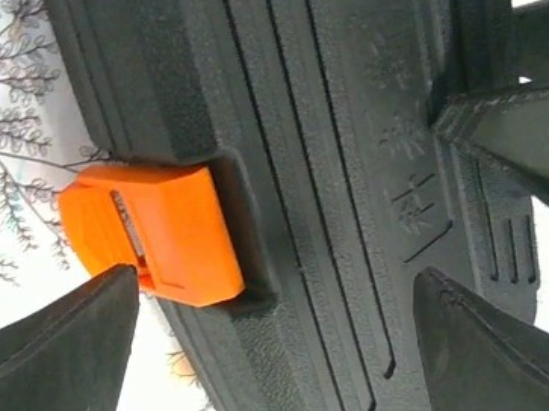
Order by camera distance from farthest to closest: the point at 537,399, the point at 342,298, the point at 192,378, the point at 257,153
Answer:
1. the point at 192,378
2. the point at 342,298
3. the point at 257,153
4. the point at 537,399

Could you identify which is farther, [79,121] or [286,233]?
[79,121]

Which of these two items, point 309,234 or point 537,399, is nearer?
point 537,399

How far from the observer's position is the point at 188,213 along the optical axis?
5.55 inches

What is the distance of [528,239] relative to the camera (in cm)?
22.7

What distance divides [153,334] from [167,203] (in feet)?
0.288

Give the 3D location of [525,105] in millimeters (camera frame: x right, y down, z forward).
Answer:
(72, -29, 167)

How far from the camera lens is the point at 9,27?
166 millimetres

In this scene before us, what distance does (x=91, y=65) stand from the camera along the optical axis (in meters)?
0.151

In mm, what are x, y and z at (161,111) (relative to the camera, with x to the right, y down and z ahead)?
(-26, -22, 137)

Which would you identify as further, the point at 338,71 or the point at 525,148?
the point at 525,148

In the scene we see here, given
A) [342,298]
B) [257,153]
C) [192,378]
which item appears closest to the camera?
[257,153]

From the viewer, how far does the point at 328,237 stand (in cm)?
16.2

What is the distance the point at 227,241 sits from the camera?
149 mm

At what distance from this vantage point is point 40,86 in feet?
0.570

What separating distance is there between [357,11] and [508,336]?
9.4 cm

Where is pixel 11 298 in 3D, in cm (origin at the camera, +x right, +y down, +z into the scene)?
(-8.0, 2.8, 17.9)

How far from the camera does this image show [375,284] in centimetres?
17.7

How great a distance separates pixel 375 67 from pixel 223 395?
11.3cm

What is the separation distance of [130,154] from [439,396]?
0.315 feet

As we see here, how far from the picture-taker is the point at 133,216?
149 millimetres

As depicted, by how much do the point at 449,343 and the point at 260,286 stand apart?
5.4cm

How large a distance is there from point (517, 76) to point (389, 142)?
71mm
